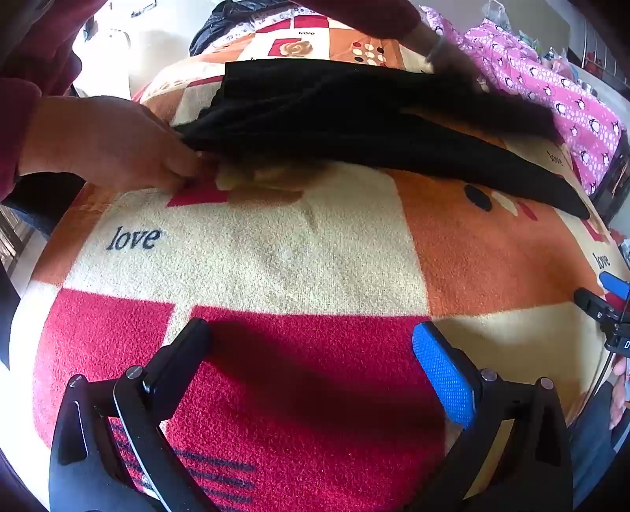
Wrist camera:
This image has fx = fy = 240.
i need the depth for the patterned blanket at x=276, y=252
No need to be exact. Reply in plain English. The distance from the camera to the patterned blanket at x=276, y=252 comes out to 6 inches.
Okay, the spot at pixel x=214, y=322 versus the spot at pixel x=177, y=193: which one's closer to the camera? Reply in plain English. Of the spot at pixel x=214, y=322 and the spot at pixel x=177, y=193, nearest the camera position is the spot at pixel x=214, y=322.
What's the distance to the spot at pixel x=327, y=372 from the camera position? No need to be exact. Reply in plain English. The camera sees the spot at pixel x=327, y=372 at a depth of 4 inches.
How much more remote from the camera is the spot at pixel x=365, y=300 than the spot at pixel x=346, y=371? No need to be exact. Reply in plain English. Subtracting the depth of the spot at pixel x=346, y=371 from that of the spot at pixel x=365, y=300 gives 1 inch.
